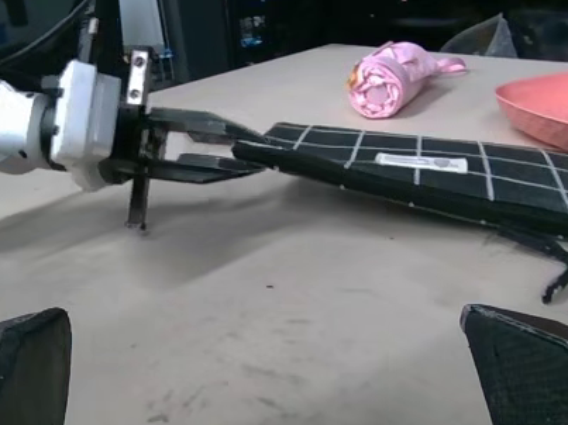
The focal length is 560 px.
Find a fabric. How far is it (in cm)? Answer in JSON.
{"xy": [388, 79], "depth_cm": 51.2}
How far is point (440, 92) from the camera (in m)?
0.579
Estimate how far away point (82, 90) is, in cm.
29.6
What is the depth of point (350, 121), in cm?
54.3
